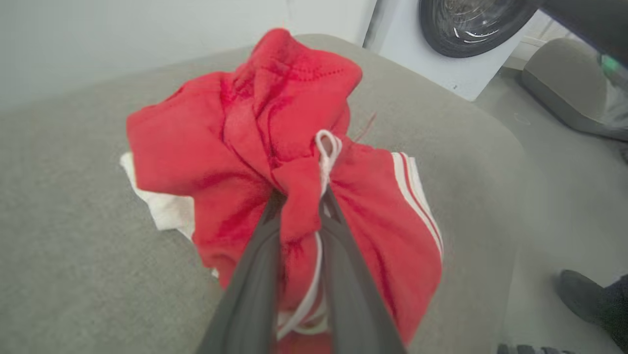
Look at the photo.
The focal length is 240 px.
distance from camera to the spot at pixel 98,176:
18.5 centimeters
white washing machine pixel:
461,64
